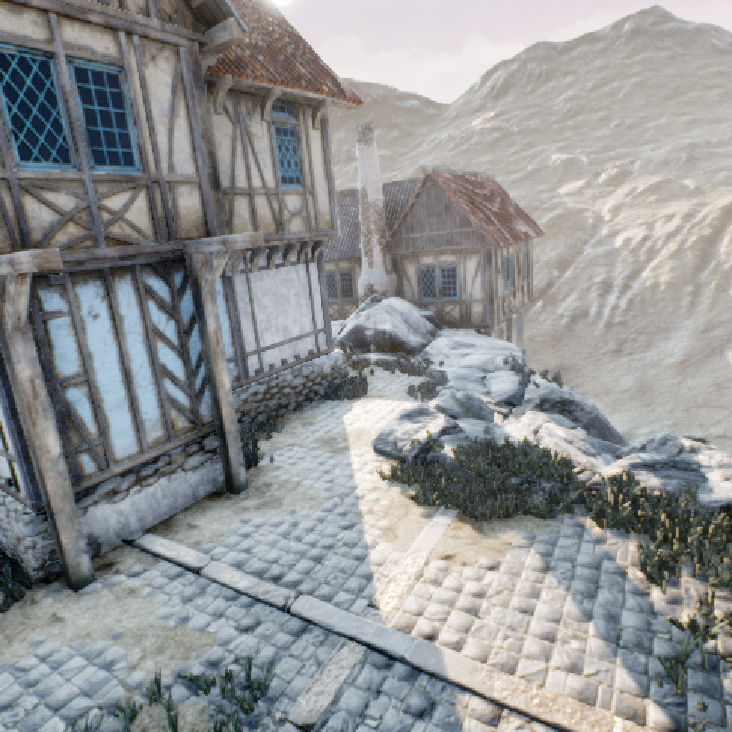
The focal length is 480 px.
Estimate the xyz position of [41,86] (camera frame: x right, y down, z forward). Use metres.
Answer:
(-3.84, -3.30, 5.41)

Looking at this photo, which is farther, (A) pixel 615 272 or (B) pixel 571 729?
(A) pixel 615 272

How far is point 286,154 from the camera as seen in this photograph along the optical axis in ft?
33.6

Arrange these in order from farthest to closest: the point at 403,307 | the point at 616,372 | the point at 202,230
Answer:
the point at 616,372, the point at 403,307, the point at 202,230

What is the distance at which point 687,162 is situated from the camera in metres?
59.2

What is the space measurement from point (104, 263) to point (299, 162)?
578 centimetres

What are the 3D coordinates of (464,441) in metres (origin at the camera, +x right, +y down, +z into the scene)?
(1.66, 1.28, 8.41)

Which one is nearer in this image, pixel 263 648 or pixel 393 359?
pixel 263 648

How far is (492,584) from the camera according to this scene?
5.55 meters

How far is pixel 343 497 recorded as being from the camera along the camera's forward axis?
7603mm

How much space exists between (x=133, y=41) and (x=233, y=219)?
11.1 ft

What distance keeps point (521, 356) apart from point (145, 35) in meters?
11.0

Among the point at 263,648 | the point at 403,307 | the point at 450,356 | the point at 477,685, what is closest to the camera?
the point at 477,685

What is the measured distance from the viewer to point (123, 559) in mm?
6504

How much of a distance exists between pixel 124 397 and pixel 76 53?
444cm

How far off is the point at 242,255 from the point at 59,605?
6.70 m

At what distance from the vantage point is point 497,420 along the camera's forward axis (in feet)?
31.5

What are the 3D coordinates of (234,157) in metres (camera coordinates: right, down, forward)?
(-2.55, -4.05, 9.11)

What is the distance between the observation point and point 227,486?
316 inches

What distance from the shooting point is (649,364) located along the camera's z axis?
3519cm

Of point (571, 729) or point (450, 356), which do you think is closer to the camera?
point (571, 729)

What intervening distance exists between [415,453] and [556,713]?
4565 mm

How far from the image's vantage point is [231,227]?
30.1 ft
